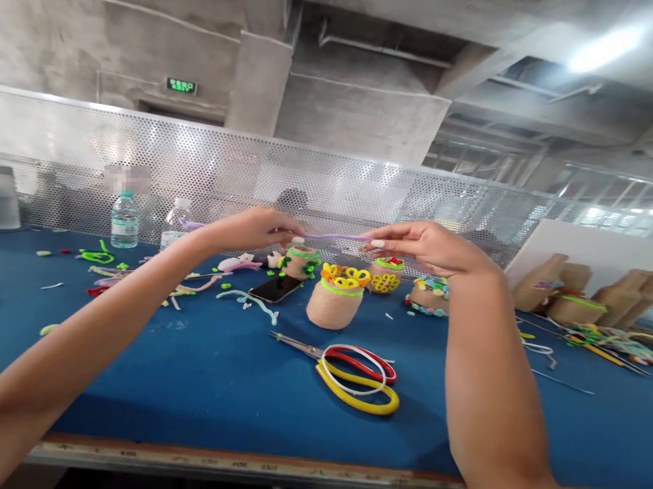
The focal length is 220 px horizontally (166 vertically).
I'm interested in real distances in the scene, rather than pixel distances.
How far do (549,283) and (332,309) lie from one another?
82.9 centimetres

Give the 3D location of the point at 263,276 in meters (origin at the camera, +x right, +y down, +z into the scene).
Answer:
(-0.180, 0.121, 0.587)

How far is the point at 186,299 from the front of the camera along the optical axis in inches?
14.92

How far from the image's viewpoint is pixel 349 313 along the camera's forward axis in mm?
410

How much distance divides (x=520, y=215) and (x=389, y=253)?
78.8cm

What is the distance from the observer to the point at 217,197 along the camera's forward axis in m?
0.64

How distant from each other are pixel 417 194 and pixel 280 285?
22.91 inches

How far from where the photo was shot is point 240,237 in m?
0.21

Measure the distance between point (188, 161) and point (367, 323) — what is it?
0.76m

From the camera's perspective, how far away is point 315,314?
406mm

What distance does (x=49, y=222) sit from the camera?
0.53 metres

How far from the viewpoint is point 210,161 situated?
601 millimetres

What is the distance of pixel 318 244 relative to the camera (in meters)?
0.79

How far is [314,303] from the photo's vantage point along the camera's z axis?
0.42m

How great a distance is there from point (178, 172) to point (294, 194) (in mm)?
367

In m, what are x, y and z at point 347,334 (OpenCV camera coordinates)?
(0.037, 0.226, 0.419)

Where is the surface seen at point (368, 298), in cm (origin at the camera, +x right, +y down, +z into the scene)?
(11.1, 20.2, 63.7)

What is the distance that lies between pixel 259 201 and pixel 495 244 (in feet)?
2.80
